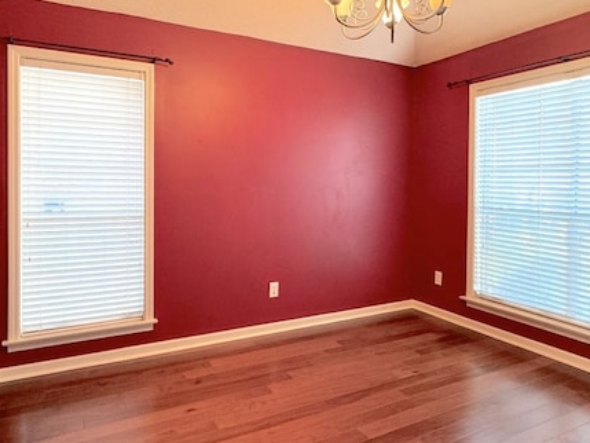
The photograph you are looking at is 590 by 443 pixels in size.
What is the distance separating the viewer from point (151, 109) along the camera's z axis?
9.79 ft

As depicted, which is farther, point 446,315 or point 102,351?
point 446,315

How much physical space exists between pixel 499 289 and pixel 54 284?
3373 mm

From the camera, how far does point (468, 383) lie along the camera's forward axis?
2.76m

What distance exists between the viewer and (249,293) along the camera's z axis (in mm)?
3513

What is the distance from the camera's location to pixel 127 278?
3040 millimetres

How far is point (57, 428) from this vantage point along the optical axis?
2.26 metres

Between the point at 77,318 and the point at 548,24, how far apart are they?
13.0 ft

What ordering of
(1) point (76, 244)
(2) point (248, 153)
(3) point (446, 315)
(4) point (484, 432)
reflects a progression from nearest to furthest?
(4) point (484, 432), (1) point (76, 244), (2) point (248, 153), (3) point (446, 315)

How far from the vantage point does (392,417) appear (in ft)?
7.75

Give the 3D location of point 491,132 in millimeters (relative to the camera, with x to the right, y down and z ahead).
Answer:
(1681, -763, 3492)

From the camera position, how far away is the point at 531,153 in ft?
10.5

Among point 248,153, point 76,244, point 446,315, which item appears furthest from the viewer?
point 446,315

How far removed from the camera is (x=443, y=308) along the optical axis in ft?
13.2

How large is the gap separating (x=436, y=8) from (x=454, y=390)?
220 cm

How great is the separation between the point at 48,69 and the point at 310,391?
8.68 ft

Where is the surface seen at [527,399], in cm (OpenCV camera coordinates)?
(138, 105, 255)

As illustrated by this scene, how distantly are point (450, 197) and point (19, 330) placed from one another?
3529 millimetres

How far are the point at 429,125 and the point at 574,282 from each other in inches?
73.5

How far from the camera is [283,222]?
361cm

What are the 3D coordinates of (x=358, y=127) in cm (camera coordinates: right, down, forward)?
(60, -90, 390)

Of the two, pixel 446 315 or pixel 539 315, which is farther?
pixel 446 315
